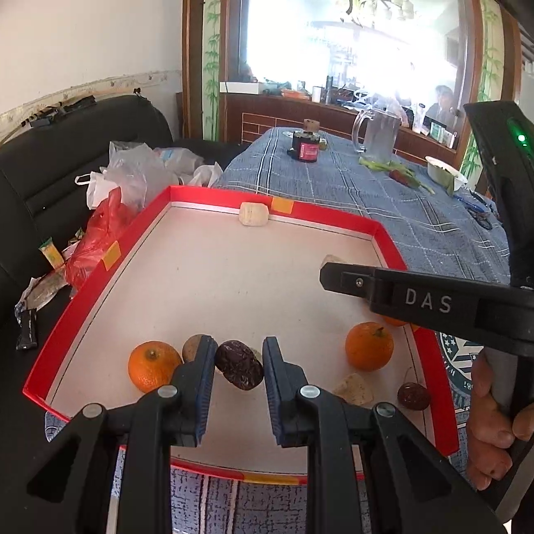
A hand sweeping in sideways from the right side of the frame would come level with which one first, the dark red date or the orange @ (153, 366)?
The dark red date
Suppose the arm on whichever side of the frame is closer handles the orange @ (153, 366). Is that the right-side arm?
No
